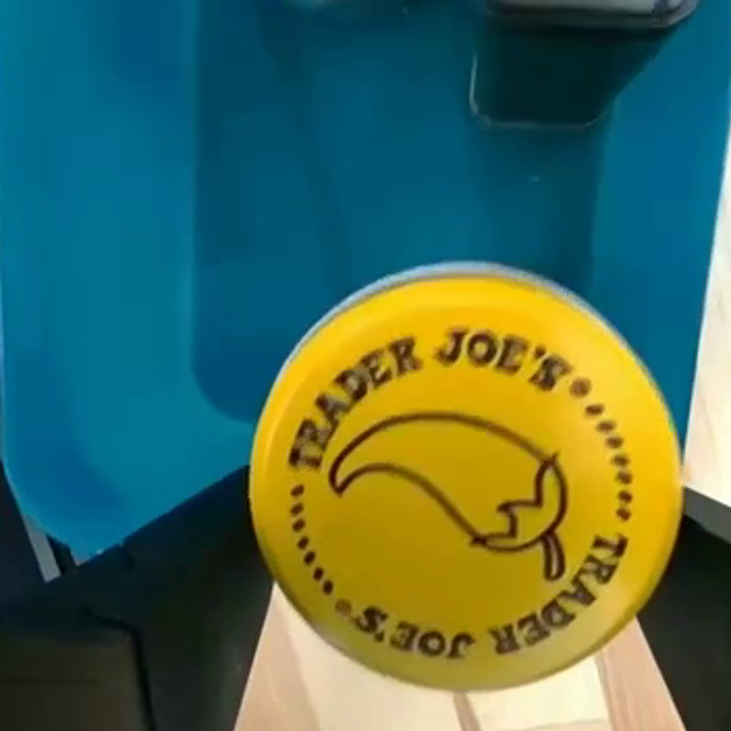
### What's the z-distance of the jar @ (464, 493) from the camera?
Around 7 cm.

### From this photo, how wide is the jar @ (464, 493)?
Around 5 cm across.

